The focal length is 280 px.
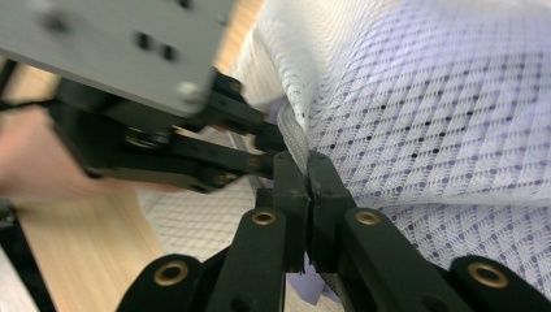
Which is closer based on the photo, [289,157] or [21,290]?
[289,157]

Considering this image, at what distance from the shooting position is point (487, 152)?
0.459 ft

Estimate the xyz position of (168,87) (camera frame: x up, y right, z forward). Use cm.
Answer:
(2.0, -3.1, 8.3)

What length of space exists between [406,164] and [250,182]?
0.356 feet

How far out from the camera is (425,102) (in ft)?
0.54

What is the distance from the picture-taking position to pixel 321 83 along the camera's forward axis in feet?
0.60

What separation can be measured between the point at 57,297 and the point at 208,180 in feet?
0.56

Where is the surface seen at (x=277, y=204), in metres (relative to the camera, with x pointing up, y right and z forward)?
(-0.014, 0.001, 0.078)

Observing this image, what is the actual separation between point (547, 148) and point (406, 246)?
12.3cm

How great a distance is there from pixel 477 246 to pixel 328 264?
0.342 ft

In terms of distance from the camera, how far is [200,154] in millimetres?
144

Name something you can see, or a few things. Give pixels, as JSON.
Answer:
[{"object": "mesh bag", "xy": [443, 98]}]

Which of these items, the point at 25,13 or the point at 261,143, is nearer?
the point at 25,13

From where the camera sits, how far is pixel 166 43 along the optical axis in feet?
0.27

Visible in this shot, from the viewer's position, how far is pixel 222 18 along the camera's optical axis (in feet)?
0.30

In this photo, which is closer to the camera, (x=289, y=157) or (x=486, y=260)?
(x=486, y=260)

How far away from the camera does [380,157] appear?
0.518 ft

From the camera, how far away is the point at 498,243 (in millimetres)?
138
